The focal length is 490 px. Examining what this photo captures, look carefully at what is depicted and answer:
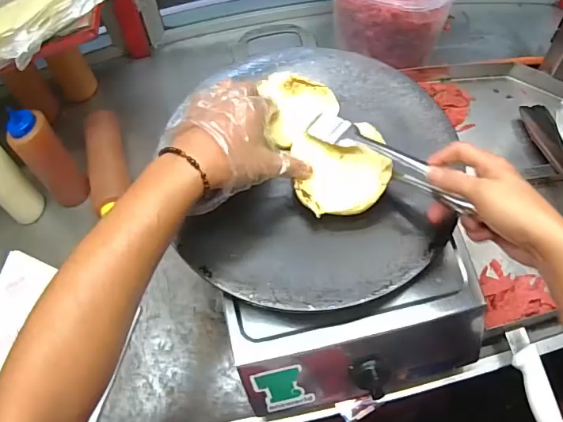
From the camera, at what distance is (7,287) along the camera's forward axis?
2.227 ft

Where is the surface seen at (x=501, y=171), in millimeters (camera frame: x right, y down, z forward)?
(186, -38, 387)

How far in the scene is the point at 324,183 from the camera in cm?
49.1

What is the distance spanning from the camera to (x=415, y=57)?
0.751 m

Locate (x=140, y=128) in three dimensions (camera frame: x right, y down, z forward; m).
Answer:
(-0.233, -0.139, 0.774)

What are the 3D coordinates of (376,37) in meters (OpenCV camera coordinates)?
(0.137, -0.271, 0.705)

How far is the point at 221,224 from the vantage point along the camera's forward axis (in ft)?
1.718

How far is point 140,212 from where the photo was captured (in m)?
0.380

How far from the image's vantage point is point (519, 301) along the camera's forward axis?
1.773 feet

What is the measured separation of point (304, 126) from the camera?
0.516m

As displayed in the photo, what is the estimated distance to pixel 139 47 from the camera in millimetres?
836

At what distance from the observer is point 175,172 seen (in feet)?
1.317
